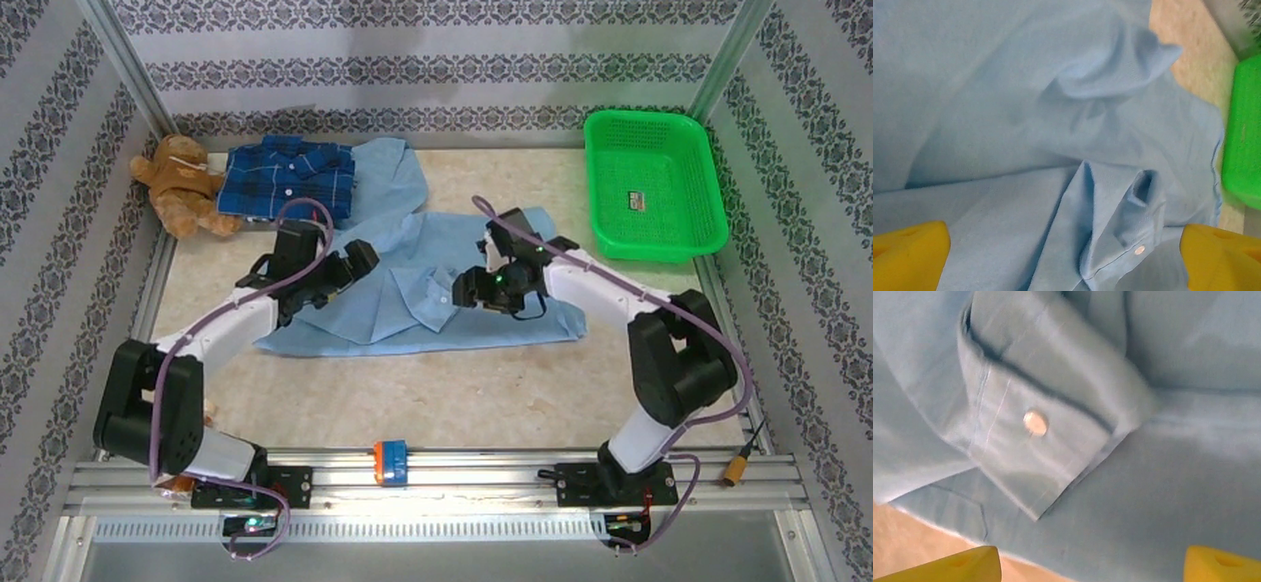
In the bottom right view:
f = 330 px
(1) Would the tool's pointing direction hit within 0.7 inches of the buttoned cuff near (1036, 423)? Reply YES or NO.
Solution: NO
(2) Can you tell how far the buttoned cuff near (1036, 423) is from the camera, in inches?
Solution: 5.3 inches
